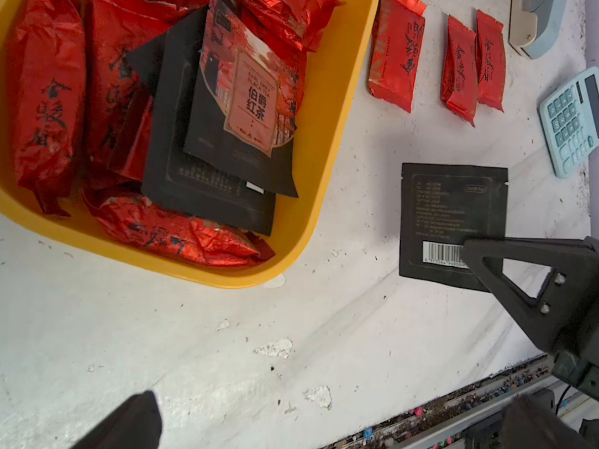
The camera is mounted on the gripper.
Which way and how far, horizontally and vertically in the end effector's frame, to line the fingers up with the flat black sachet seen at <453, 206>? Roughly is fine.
Right: 9 centimeters, down: 4 centimeters.
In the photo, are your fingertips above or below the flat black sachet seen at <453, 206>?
Below.
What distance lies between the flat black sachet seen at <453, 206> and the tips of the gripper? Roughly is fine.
21 centimeters.
